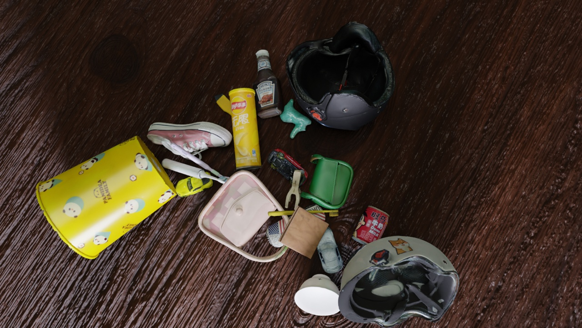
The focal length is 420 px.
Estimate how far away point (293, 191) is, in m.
1.059
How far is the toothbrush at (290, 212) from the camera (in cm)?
105.2
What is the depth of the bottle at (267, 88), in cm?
117.4
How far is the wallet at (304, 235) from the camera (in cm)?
103.5
